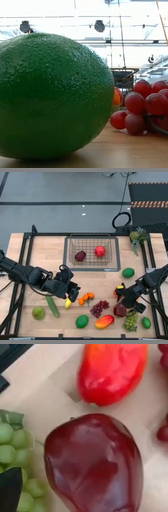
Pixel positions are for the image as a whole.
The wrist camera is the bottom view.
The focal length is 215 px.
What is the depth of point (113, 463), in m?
0.15
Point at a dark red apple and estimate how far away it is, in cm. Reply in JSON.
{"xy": [94, 469], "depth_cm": 15.2}
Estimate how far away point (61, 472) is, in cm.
15.5
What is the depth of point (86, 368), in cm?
18.9
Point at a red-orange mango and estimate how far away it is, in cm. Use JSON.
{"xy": [113, 354], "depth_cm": 18.3}
